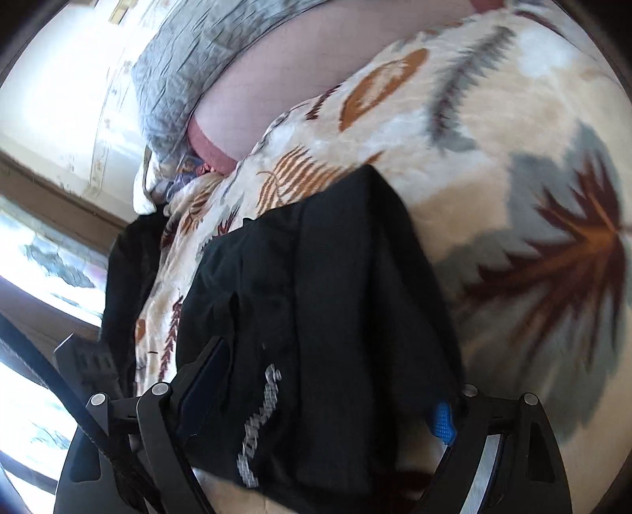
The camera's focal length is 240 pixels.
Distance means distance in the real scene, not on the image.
<question>Now find how far the spot at <370, 382> is from the spot at <341, 376>.</question>
<answer>1cm</answer>
<question>How far back from the lens is the spot at <341, 149>?</question>
<answer>20cm</answer>
<question>Please compare the spot at <370, 382> and the spot at <270, 227> and say which is nearer to the camera.</question>
<answer>the spot at <370, 382></answer>
<question>From this vantage point, how far off is the spot at <341, 376>?</question>
<answer>9cm</answer>
<question>Guess how far the spot at <202, 393> is from the lens.</question>
<answer>8cm</answer>
<question>How far does the camera sit from the spot at <269, 388>?</question>
<answer>10cm</answer>
<question>Measure the straight-line distance from the spot at <270, 227> to the spot at <269, 388>.</question>
<answer>9cm</answer>
